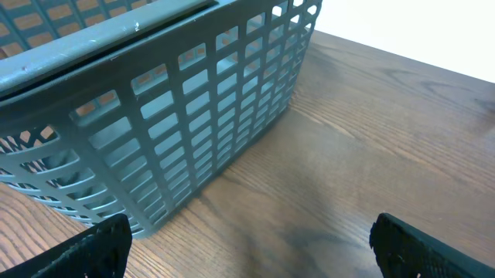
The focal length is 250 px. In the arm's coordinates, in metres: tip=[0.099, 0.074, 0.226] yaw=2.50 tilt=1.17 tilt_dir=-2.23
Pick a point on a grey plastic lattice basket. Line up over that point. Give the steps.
Grey plastic lattice basket: at (193, 116)
Spot straight below the gripper: below the image
Error right in the image ~ -0.046 m
Error up in the image ~ 0.123 m
Image right, in the arm's axes = (cos(yaw), sin(yaw)) = (cos(2.50), sin(2.50)) = (-0.801, 0.598)
Image up, in the arm's axes = (-sin(yaw), cos(yaw)) = (-0.598, -0.801)
Move = error right * image right + error up * image up = -0.046 * (-0.801, 0.598) + 0.123 * (-0.598, -0.801) = (-0.037, -0.126) m
New position = tip + move = (0.099, 0.074) + (-0.037, -0.126) = (0.062, -0.052) m
Distance to move = sqrt((-0.037)**2 + (-0.126)**2) = 0.131 m
Lined up before moving (within 0.02 m)? 0.131 >= 0.02, so no
